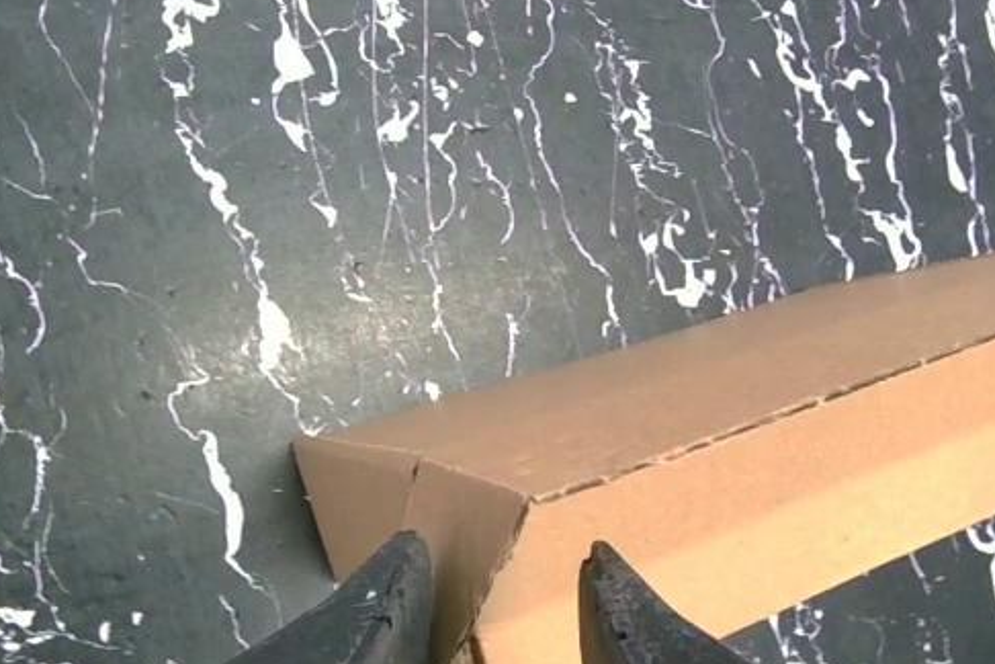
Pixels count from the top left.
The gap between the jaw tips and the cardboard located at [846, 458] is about 10.5 cm.
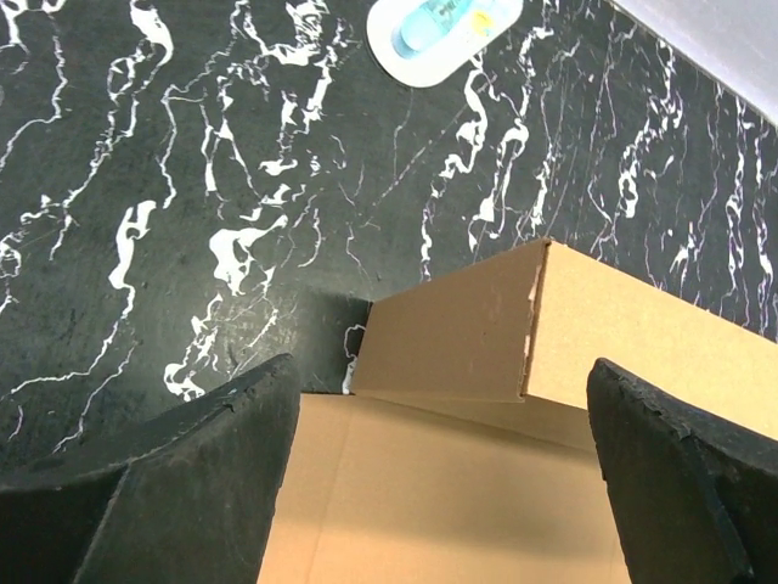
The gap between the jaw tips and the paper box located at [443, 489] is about 24.2 cm.
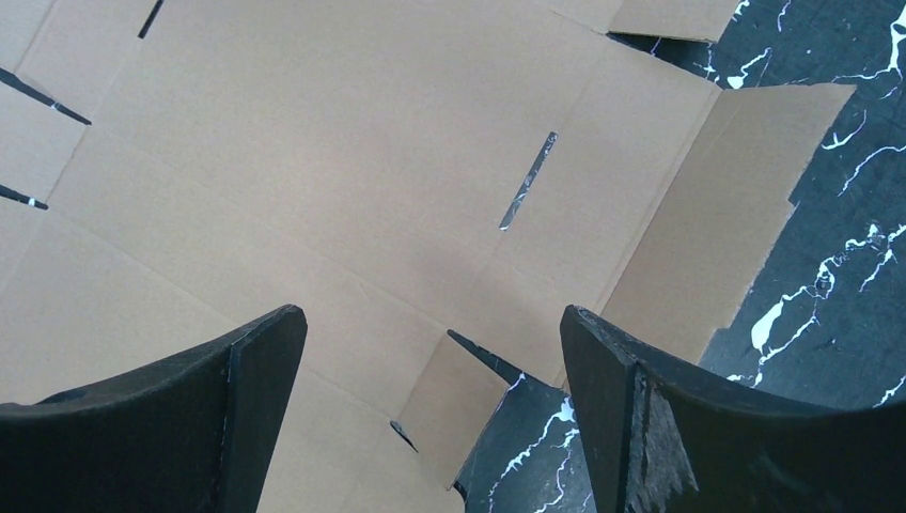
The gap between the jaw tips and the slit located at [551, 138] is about 14.4 cm.
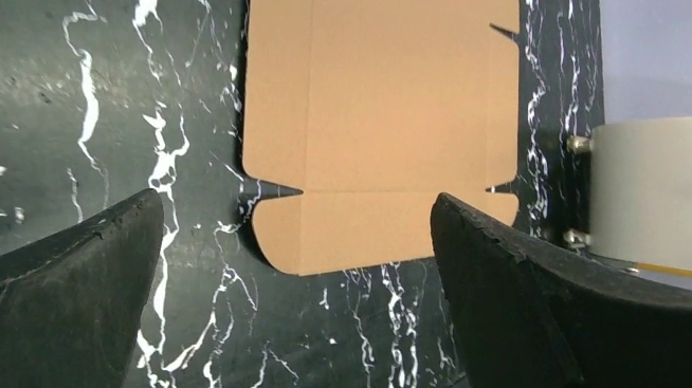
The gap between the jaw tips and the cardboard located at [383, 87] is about 26.0 cm.
